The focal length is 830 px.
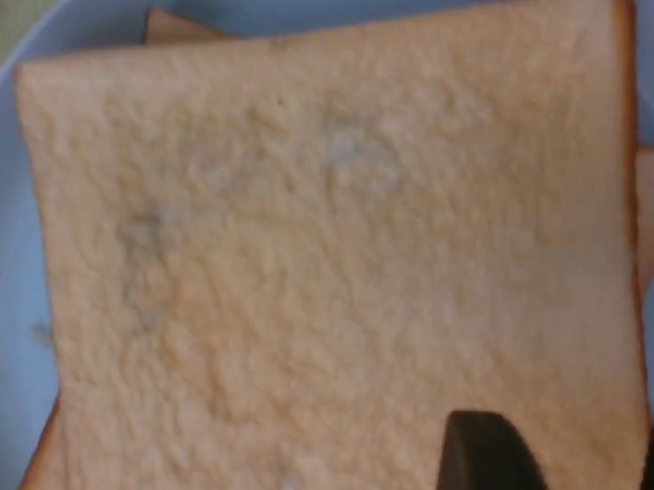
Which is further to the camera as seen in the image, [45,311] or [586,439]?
[45,311]

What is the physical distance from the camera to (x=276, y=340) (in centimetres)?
17.0

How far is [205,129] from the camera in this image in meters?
0.167

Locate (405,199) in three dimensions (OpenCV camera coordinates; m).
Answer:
(0.016, -0.009, 0.169)

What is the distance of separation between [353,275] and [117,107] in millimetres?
58

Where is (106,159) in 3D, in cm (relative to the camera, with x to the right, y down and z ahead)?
(-4.4, -1.7, 16.6)

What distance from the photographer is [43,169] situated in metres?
0.165

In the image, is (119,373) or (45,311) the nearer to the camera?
(119,373)

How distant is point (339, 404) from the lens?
0.173 meters

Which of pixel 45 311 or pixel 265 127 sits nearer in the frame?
pixel 265 127

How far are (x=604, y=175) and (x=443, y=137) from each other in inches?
1.26

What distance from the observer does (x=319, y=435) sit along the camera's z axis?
174 mm

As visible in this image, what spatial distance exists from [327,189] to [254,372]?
41 mm

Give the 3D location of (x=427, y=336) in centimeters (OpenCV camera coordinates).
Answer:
(2.0, 1.8, 17.0)

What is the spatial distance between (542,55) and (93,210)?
0.093 m

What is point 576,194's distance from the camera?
169 millimetres

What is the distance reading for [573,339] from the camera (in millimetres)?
169

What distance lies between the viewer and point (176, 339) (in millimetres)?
168

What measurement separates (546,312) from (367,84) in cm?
5.7

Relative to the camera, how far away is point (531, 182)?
16.9 cm

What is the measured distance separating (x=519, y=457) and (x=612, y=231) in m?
0.080
